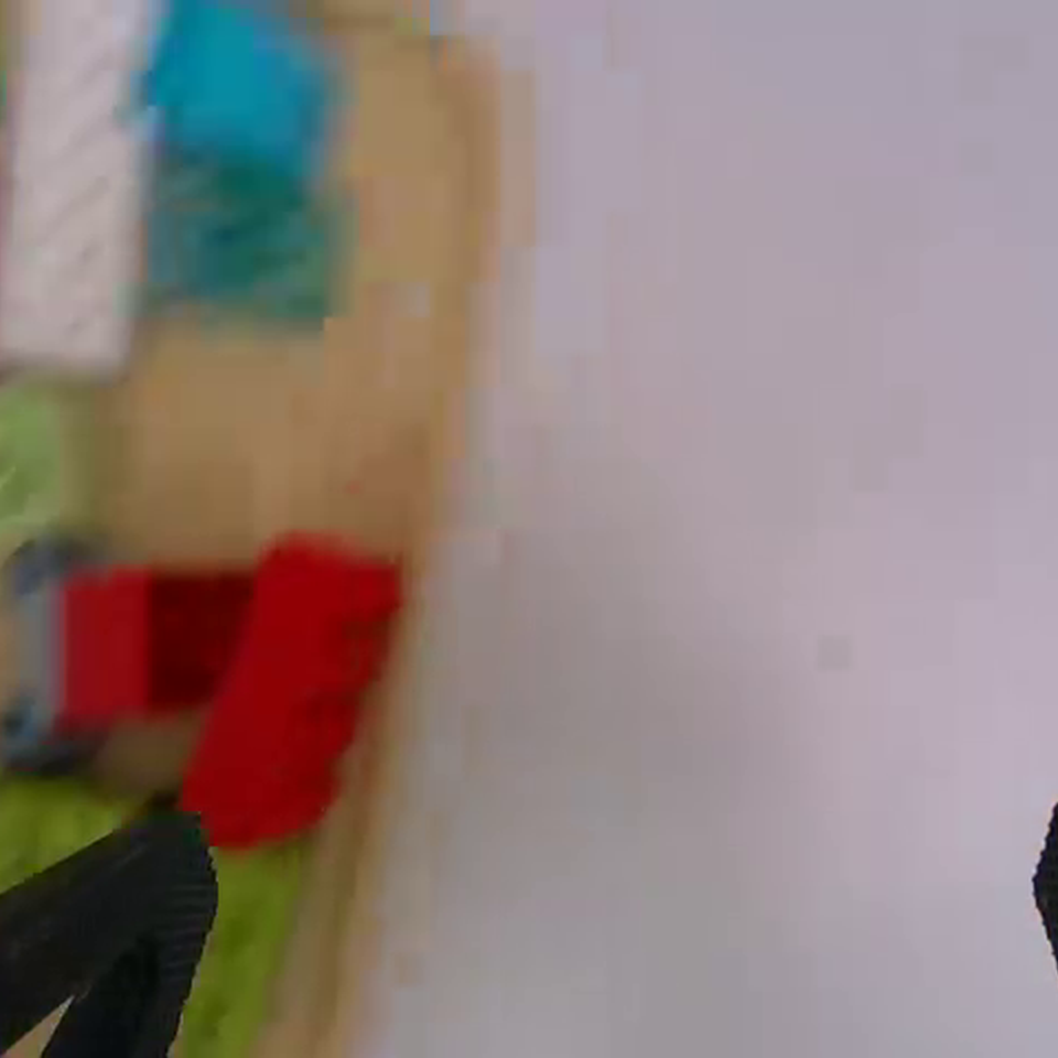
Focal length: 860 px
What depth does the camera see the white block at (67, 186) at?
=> Around 200 mm
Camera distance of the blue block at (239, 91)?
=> Around 198 mm
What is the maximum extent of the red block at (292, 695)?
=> Around 66 mm
